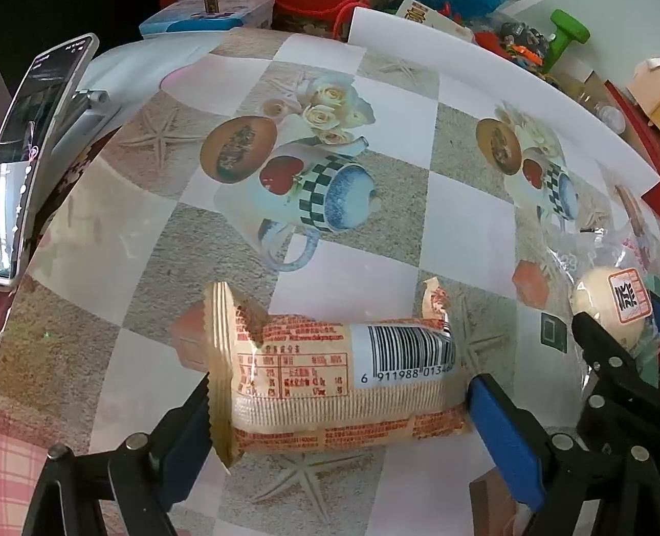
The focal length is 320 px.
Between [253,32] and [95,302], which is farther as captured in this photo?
[253,32]

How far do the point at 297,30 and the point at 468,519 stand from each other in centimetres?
49.9

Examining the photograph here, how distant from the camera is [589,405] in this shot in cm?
7.9

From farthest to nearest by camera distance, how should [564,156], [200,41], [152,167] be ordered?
[200,41], [564,156], [152,167]

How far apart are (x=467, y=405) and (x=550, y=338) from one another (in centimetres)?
8.7

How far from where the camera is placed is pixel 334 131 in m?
0.17

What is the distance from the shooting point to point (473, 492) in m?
0.10

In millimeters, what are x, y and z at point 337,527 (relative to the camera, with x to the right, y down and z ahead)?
(1, 104, 95)

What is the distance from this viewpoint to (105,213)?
0.392 ft

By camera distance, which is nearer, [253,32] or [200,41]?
[253,32]

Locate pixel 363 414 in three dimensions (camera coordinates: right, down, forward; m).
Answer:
(0.009, 0.042, 0.084)

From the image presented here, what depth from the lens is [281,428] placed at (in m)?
0.08

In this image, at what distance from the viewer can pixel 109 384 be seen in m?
0.10

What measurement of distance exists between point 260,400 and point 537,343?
0.474 ft

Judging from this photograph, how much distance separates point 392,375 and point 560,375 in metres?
0.12

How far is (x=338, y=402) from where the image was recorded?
0.08 metres

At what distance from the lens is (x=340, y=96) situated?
18.3 cm
